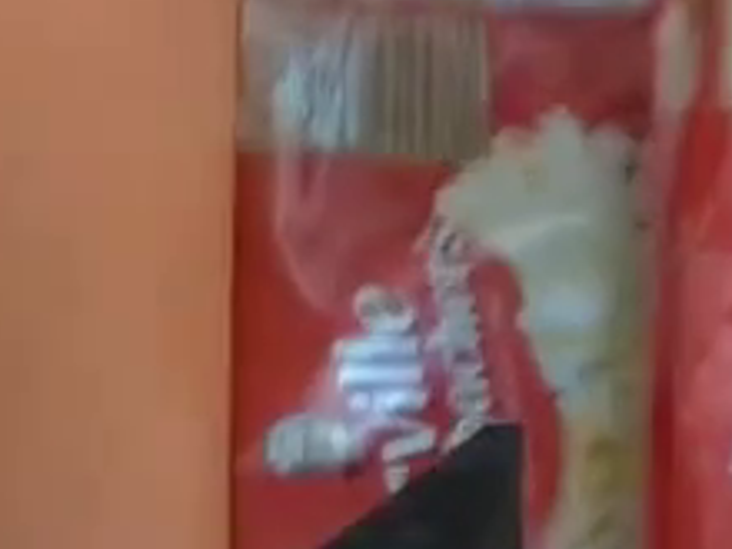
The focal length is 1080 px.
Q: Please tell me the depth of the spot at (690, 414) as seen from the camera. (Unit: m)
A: around 0.156 m
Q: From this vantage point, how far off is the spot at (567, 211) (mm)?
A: around 182 mm
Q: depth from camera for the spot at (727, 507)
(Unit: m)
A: around 0.154 m
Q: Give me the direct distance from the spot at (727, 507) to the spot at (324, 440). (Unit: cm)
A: around 6.7 cm
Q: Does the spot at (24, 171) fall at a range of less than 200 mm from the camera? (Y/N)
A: Y
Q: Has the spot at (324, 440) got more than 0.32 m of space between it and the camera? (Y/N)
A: N
